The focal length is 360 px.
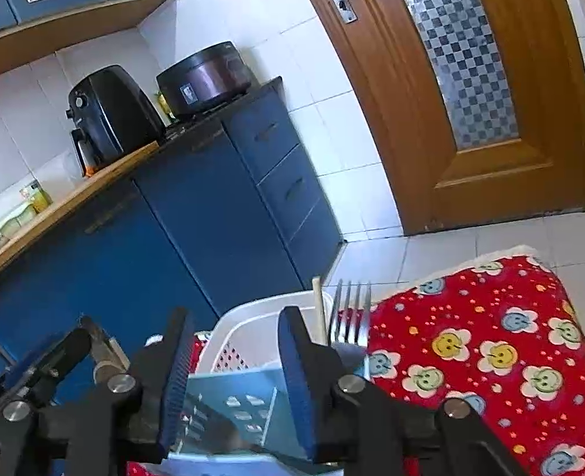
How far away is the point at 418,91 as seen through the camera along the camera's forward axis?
3.612 feet

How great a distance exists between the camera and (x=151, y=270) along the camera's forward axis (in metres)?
0.78

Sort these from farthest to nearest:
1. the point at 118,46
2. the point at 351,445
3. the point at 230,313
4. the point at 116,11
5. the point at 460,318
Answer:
1. the point at 118,46
2. the point at 116,11
3. the point at 230,313
4. the point at 460,318
5. the point at 351,445

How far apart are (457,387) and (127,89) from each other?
1082mm

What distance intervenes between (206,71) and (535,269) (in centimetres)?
109.2

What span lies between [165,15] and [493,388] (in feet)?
5.39

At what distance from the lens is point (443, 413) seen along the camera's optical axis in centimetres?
7.2

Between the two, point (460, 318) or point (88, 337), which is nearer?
point (88, 337)

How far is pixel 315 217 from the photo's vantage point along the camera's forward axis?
144.1 centimetres

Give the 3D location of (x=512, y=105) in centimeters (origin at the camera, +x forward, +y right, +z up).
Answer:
(99.2, 77.2, 43.2)

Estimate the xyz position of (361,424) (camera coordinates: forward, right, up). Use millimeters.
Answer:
(68, 16, -39)

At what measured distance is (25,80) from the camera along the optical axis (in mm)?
912

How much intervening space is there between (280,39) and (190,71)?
1.230 ft

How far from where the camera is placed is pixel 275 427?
0.675 feet

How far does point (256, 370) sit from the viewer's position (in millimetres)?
215

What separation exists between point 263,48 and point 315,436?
55.10 inches

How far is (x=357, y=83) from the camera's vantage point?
1.17 metres

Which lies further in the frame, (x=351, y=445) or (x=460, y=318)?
(x=460, y=318)

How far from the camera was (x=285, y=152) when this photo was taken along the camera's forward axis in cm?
130.1

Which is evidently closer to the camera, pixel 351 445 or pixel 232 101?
pixel 351 445

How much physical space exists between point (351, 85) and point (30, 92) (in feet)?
3.79

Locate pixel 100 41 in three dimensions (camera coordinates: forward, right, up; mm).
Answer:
(1176, -775, 834)

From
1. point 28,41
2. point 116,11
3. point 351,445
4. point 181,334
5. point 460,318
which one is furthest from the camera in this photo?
point 116,11
